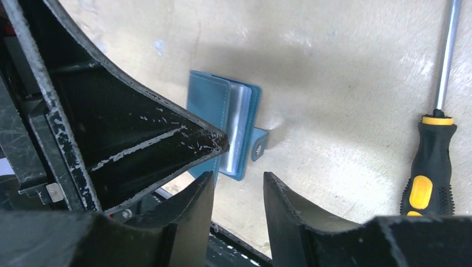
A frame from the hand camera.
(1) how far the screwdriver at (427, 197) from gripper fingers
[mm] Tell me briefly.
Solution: Distance from the claw tips to the screwdriver at (427, 197) is estimated at 132 mm.
